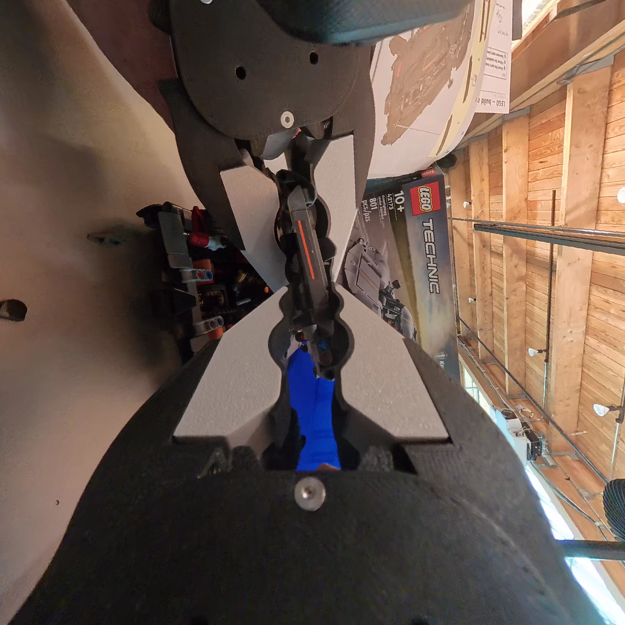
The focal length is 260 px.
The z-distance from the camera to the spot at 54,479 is 110 millimeters.
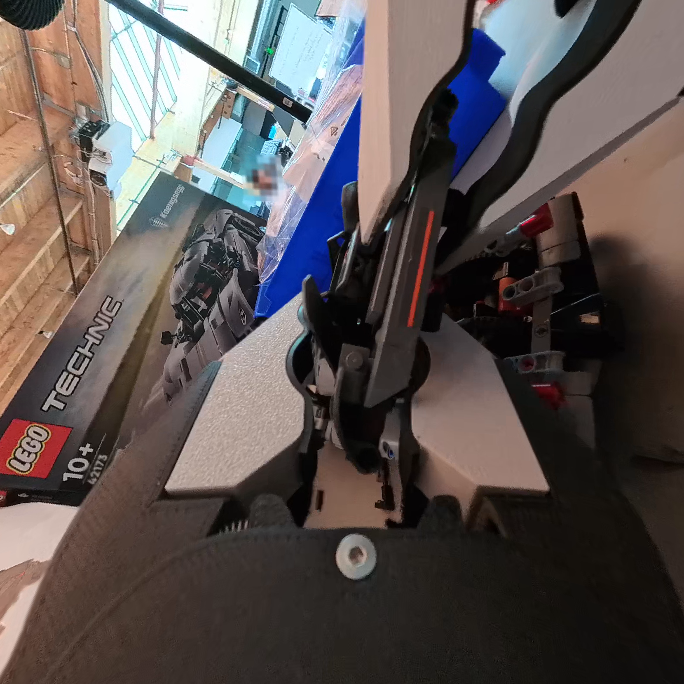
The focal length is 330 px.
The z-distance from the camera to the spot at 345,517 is 271 millimeters.
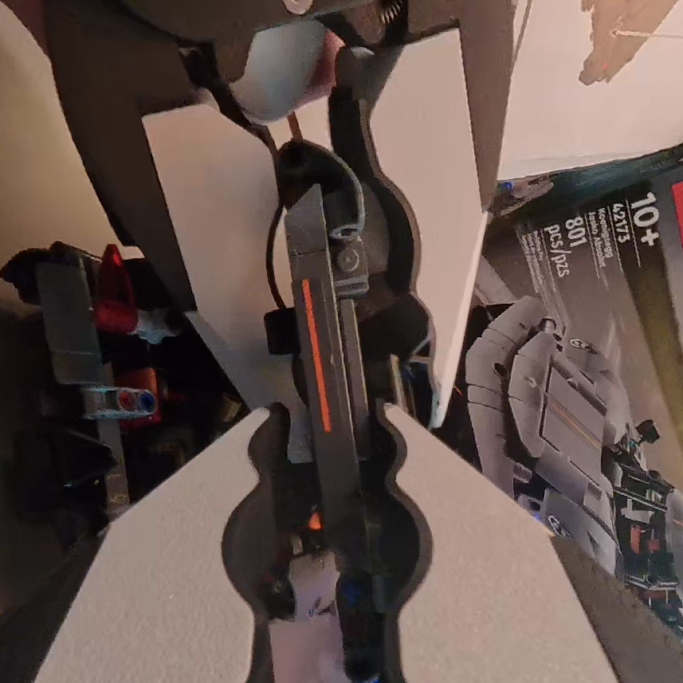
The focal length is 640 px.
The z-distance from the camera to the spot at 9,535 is 168 millimeters.
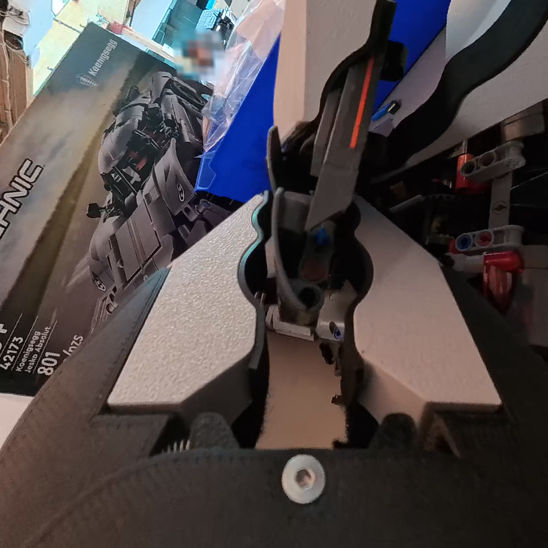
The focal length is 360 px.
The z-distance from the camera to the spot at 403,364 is 69 millimeters.
